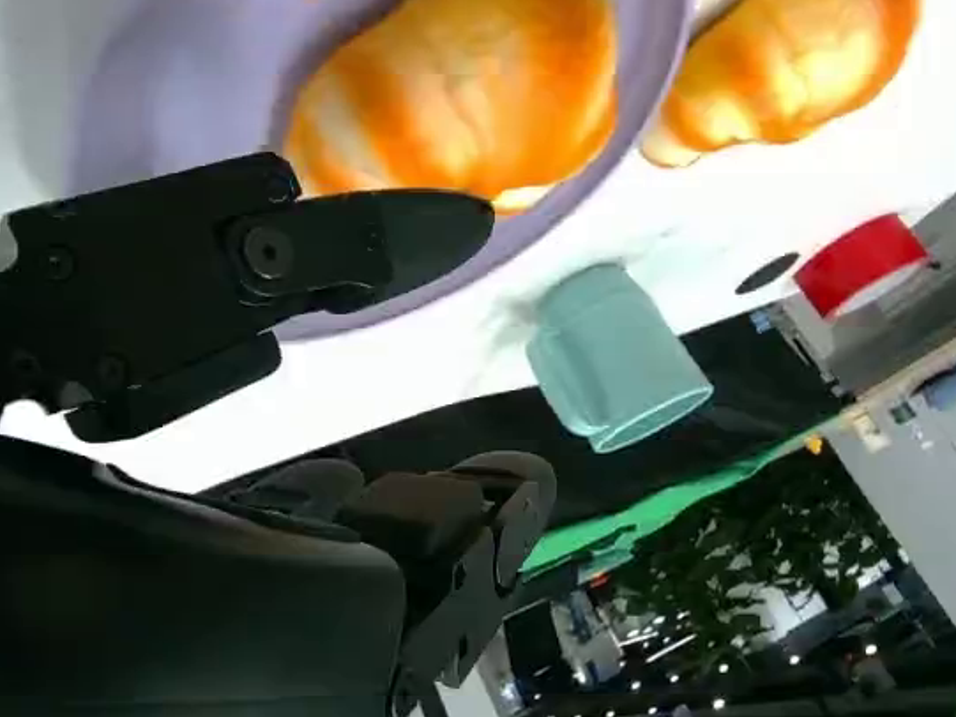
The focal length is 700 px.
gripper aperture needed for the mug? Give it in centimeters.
That'd be about 8.5 cm.
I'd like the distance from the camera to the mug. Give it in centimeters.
About 39.7 cm.
